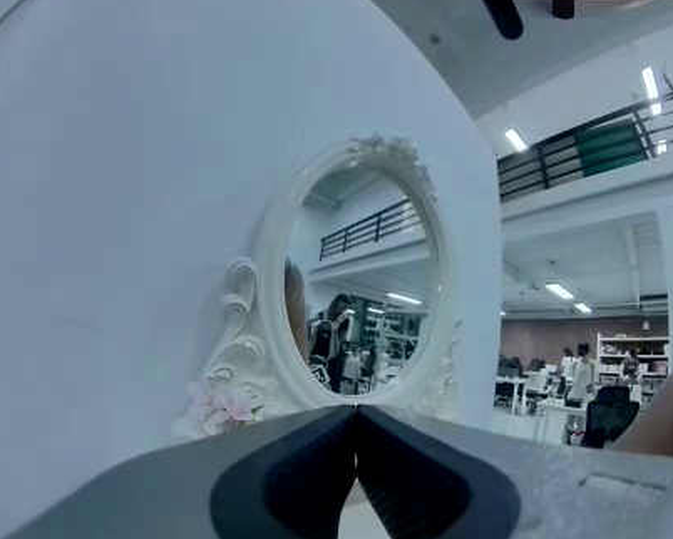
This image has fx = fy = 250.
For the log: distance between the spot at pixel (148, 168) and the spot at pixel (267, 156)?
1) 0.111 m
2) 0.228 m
2
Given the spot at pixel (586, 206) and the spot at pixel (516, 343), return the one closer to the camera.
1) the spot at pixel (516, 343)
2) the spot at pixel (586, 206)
2
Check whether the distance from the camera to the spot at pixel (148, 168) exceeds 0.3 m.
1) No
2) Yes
2
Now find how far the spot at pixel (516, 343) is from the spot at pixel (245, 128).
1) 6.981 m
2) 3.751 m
1
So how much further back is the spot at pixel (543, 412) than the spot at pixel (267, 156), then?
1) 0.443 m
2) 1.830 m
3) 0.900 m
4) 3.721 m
2
